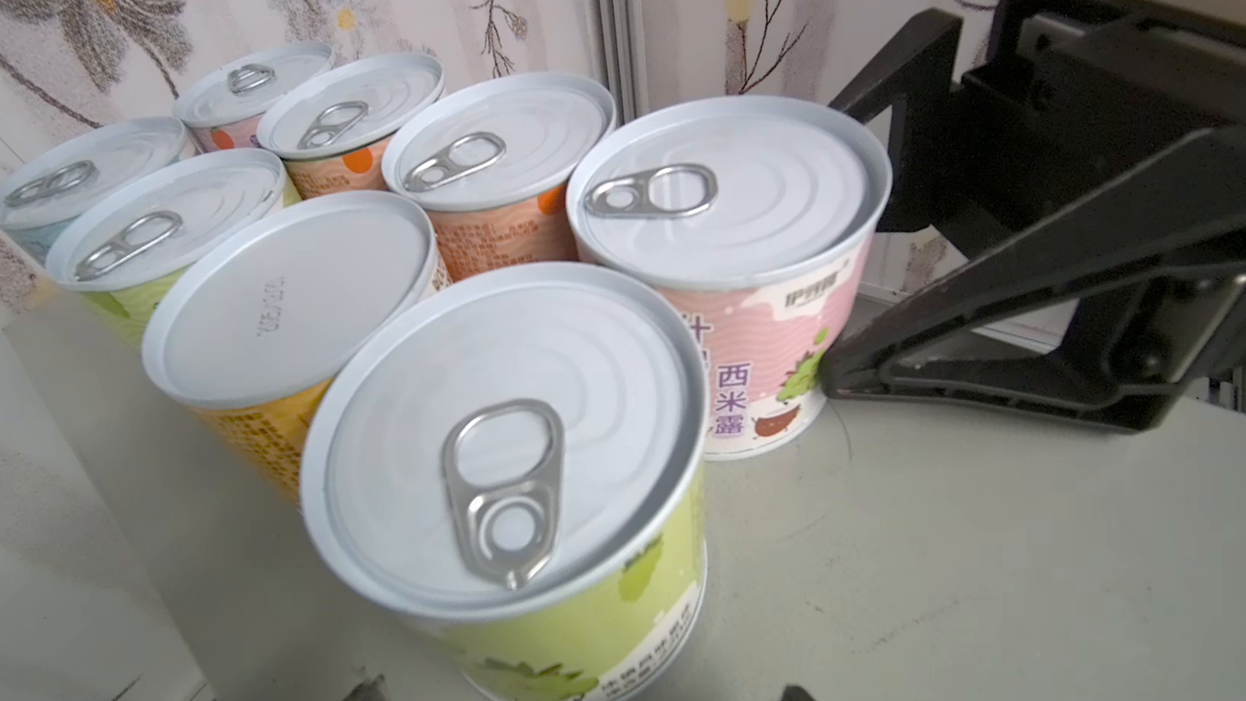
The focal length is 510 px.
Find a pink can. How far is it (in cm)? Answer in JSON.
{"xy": [727, 196], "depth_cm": 12.3}
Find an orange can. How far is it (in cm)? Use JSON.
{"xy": [482, 158], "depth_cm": 15.5}
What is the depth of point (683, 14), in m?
0.628
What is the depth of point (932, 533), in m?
0.126
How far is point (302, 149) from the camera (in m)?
0.182
